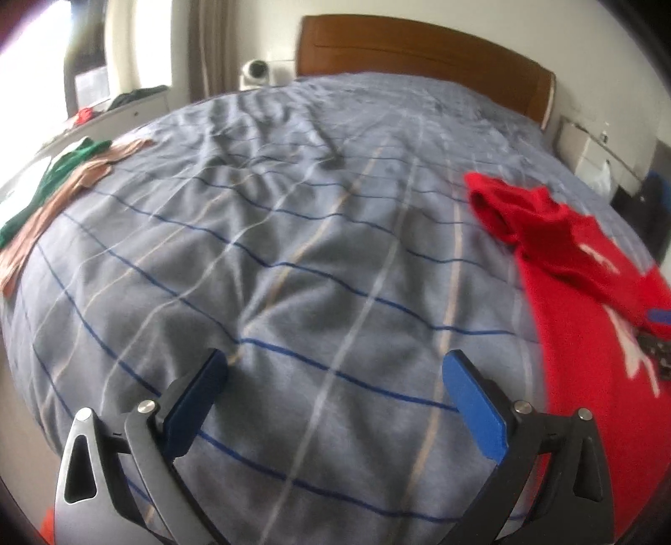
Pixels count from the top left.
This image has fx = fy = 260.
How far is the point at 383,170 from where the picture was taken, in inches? 10 inches or so.
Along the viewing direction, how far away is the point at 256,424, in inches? The camera is 4 inches from the point at 256,424.
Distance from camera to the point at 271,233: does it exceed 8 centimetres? yes
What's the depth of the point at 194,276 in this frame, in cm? Estimated at 14 centimetres.
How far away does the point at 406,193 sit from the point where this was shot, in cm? It's roughly 22 centimetres from the lens.
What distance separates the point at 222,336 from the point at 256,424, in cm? It comes to 5 centimetres.
